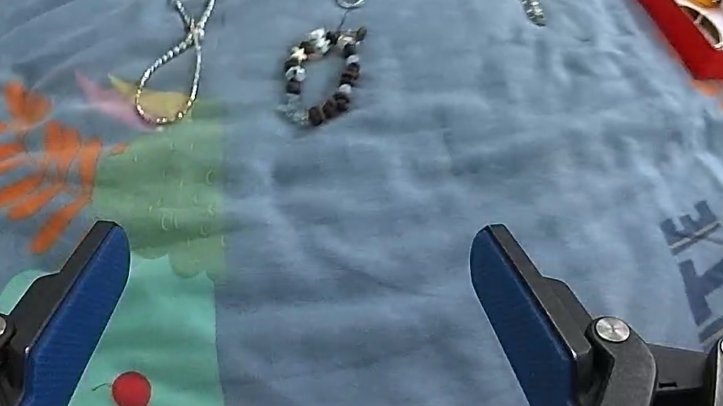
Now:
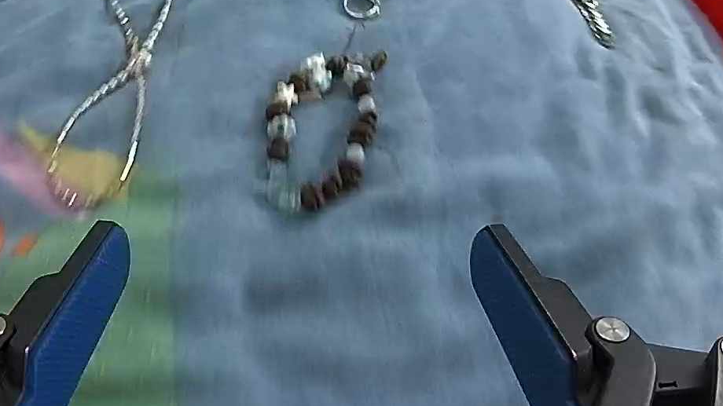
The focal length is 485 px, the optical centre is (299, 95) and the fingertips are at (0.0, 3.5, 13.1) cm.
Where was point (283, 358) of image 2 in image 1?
[297, 211]
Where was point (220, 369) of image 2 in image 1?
[255, 219]
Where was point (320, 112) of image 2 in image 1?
[322, 65]
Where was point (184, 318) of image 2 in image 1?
[231, 187]
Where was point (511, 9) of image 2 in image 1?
[462, 0]
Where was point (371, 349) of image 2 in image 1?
[357, 205]
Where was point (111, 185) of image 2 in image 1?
[180, 111]
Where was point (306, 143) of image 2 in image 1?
[312, 83]
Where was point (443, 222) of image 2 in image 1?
[405, 132]
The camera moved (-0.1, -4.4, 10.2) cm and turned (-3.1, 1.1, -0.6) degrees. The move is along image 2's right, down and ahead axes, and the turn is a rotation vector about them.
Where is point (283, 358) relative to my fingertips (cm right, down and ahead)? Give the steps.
Match in image 1: (297, 211)
Lens distortion: too large to triangulate
Depth ≈ 14.9 cm
Right of the camera ≈ -0.6 cm
Down from the camera ≈ 9.0 cm
Offset = (right, down, depth) − fingertips = (-0.6, 9.0, 14.9) − (0.0, 3.5, 13.1) = (-0.6, 5.5, 1.8) cm
Between the fingers? no
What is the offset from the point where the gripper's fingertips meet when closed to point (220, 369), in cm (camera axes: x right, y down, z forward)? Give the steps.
Match in image 1: (255, 219)
Lens distortion: too large to triangulate
Depth ≈ 14.5 cm
Right of the camera ≈ -2.7 cm
Down from the camera ≈ 9.3 cm
Offset = (right, down, depth) − fingertips = (-2.7, 9.3, 14.5) − (0.0, 3.5, 13.1) = (-2.7, 5.8, 1.4) cm
Between the fingers? no
